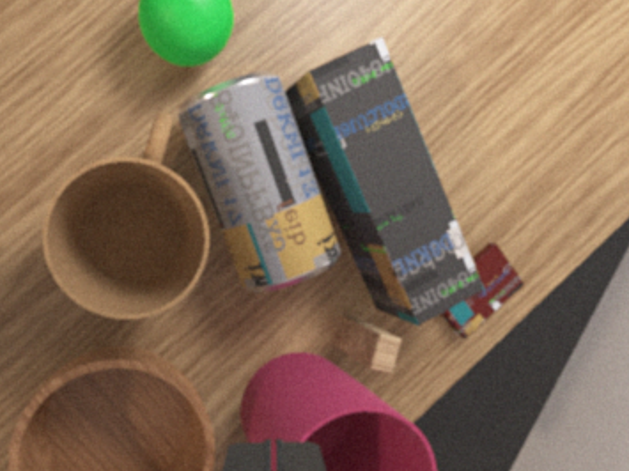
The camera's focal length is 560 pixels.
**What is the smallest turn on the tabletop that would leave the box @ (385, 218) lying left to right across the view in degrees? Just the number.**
64

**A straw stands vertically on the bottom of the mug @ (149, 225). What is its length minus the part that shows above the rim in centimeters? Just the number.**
9

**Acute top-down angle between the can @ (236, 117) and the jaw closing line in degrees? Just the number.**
70

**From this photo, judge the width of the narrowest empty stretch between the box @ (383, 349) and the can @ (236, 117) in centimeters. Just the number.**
5

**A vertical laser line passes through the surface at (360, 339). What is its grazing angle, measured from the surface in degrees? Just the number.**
0

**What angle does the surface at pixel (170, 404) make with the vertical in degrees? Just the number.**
90

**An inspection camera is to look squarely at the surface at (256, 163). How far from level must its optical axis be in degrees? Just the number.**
81

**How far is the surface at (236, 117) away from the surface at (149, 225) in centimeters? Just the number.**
10

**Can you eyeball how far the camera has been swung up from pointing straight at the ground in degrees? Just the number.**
17

